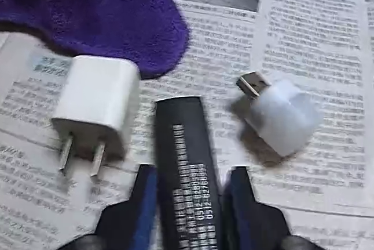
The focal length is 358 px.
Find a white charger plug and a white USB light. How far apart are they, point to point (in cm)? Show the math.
White charger plug: pixel (96, 104), depth ≈ 12.1 cm
White USB light: pixel (280, 118), depth ≈ 12.5 cm
Difference in the image plane ≈ 6.5 cm
Depth difference = 12.5 - 12.1 = 0.4 cm
Distance = sqrt(difference in the image plane^2 + depth difference^2) = sqrt(6.5^2 + 0.4^2) = 6.5 cm
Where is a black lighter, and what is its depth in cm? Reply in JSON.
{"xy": [190, 202], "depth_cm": 11.5}
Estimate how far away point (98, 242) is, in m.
0.079
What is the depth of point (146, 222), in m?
0.099
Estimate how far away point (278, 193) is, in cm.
12.7
